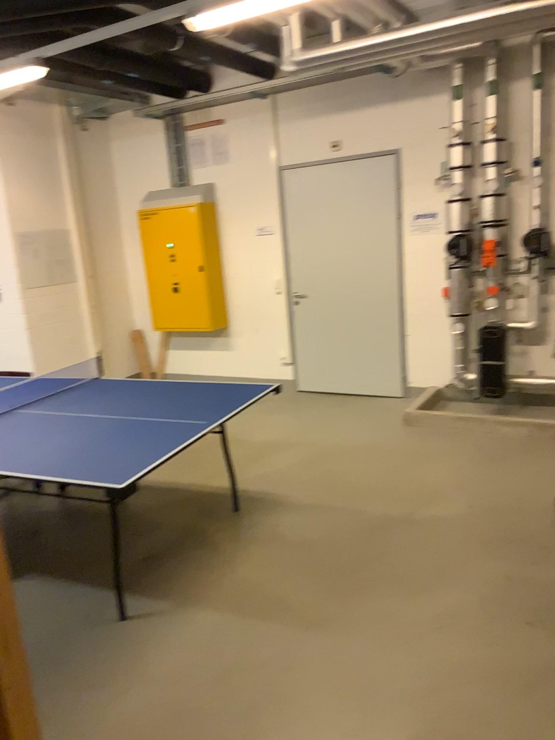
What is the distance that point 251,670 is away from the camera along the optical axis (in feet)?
7.72

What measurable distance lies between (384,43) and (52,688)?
387 centimetres

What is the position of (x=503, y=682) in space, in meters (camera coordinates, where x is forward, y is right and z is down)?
(2.20, 0.81, 1.14)

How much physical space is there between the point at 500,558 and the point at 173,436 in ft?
5.48

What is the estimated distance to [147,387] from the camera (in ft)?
12.5

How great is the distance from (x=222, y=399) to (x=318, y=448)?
58.6 inches

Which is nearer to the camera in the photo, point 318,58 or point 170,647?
point 170,647

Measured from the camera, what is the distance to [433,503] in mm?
3600

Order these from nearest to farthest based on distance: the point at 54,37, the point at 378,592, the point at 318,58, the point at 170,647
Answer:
the point at 170,647, the point at 378,592, the point at 54,37, the point at 318,58

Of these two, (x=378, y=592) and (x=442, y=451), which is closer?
(x=378, y=592)

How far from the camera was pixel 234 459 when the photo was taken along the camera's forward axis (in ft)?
15.1

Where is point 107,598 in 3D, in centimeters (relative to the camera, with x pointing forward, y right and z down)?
(288, -79, 111)

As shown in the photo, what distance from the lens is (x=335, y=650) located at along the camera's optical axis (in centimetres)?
243

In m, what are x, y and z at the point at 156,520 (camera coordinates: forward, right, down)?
(3.66, -0.71, 0.94)

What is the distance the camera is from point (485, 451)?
4277 mm

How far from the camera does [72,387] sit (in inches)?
154

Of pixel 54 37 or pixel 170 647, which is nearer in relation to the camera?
pixel 170 647

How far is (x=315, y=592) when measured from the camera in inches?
111

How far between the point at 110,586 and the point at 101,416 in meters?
0.86

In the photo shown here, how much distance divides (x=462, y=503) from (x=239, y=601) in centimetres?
148

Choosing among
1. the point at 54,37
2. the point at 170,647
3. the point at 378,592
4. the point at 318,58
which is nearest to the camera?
the point at 170,647

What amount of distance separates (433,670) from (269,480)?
6.54 feet

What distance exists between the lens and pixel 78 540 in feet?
11.5
